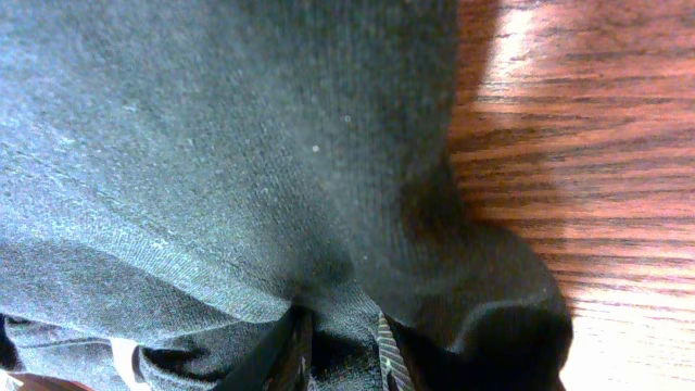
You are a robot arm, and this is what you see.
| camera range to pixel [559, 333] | 7.6 cm |
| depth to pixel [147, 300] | 10.5 cm |
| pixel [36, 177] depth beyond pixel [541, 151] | 2.6 cm |
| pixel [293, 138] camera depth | 6.7 cm |
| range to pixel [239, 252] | 8.5 cm |
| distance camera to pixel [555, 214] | 6.6 cm |
